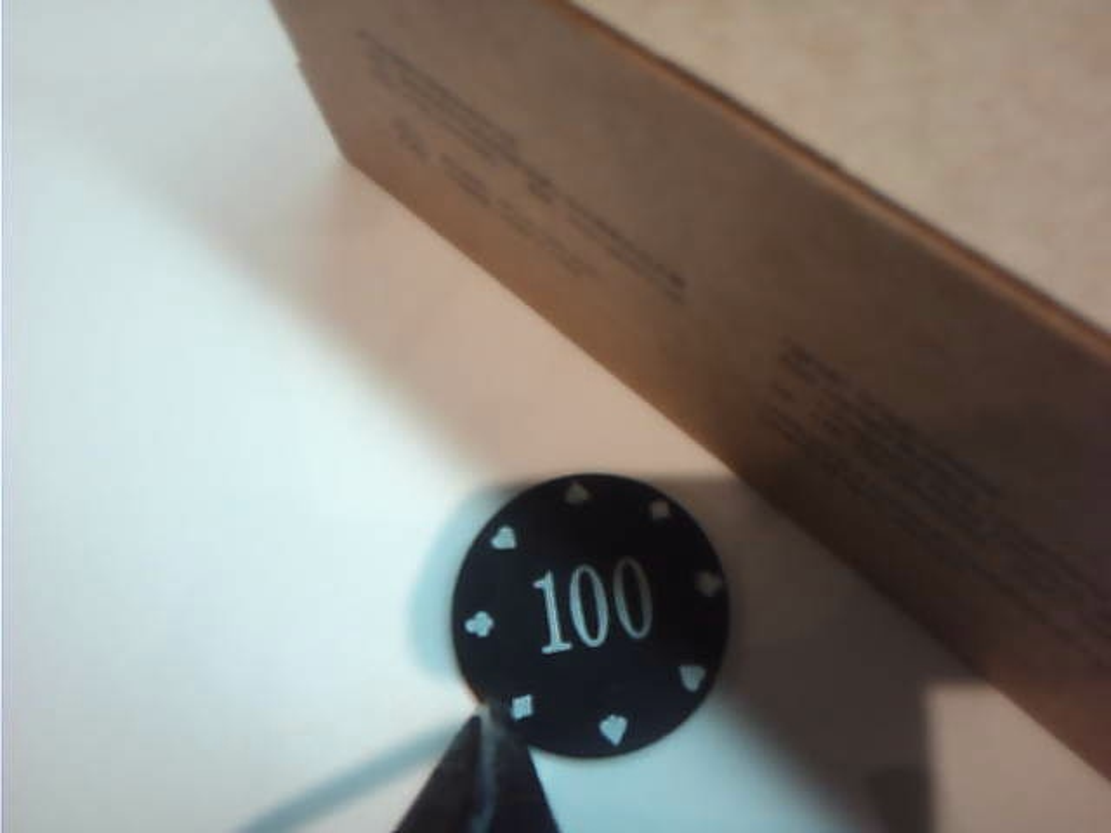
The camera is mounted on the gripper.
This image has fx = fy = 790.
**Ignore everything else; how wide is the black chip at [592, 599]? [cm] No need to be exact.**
4cm

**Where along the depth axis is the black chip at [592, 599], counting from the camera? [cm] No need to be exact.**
11cm

